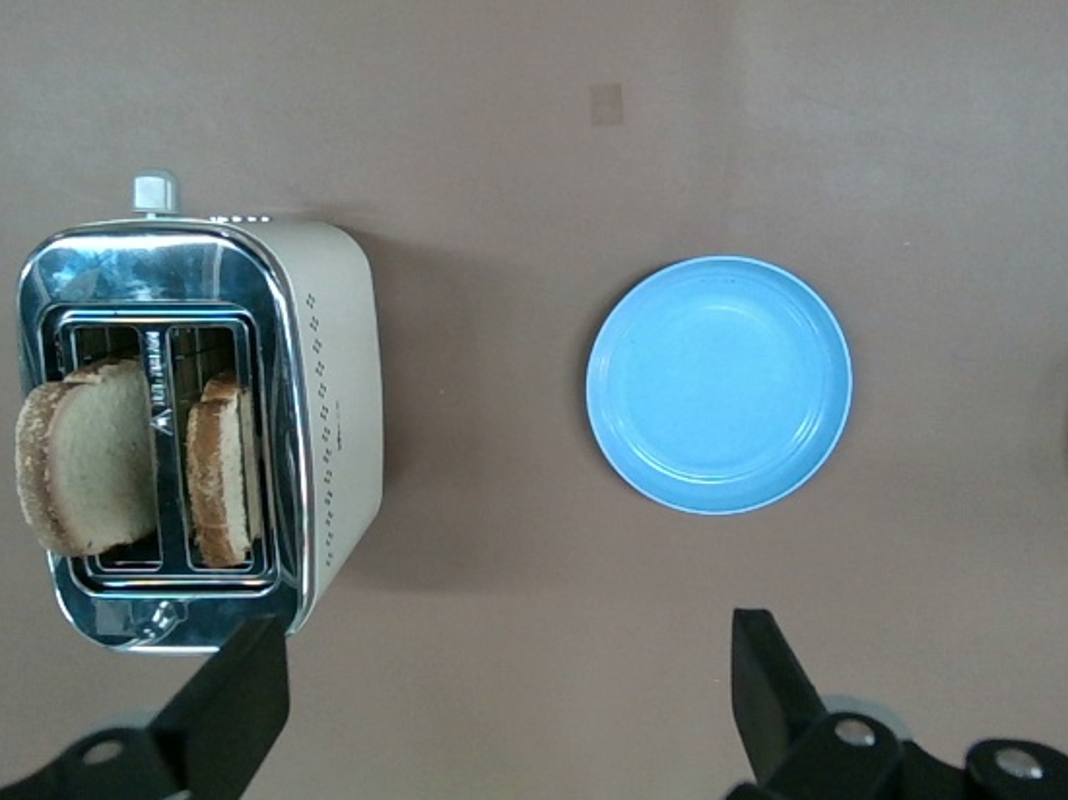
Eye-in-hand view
Would the toaster have to move rightward in the picture to reach its centre? Yes.
Is the toaster lost if only the right half of the frame is kept? Yes.
